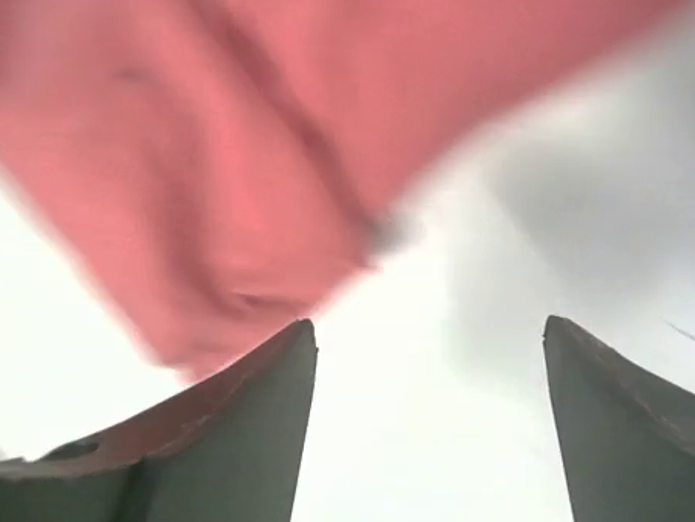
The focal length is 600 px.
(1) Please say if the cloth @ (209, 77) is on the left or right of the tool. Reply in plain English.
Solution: To center on the cloth @ (209, 77), the arm must translate left.
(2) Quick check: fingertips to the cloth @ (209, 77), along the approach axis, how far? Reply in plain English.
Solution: The axial distance from the jaws to the cloth @ (209, 77) is 12.3 centimetres.
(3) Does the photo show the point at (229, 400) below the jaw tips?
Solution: Yes.
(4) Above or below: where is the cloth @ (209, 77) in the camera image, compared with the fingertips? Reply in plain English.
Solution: The cloth @ (209, 77) appears above the fingertips in the camera image.
